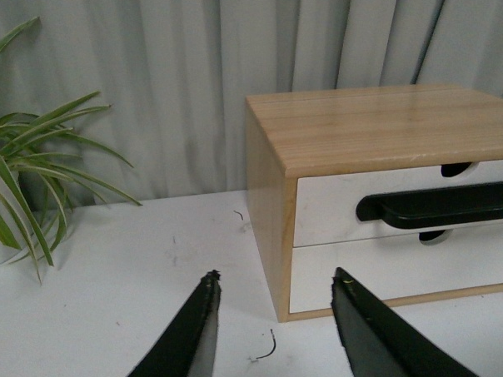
side offset from the fingertips to the drawer at (328, 200) = right 8 centimeters
gripper approach distance the drawer at (328, 200) = 19 centimeters
